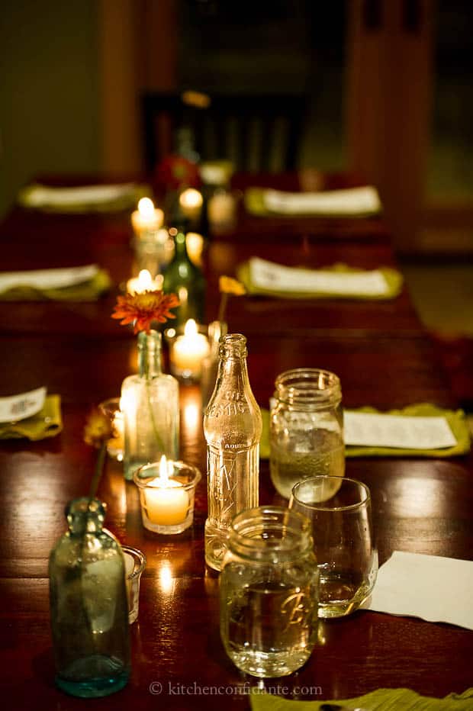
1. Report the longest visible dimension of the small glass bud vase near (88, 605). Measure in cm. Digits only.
16.8
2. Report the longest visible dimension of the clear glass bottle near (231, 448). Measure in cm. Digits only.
23.6
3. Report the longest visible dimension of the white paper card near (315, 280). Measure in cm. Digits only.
22.0
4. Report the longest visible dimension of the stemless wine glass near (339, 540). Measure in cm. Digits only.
12.7
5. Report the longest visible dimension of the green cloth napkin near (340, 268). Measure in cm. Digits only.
25.8
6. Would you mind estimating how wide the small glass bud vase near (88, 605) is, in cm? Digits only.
6.5
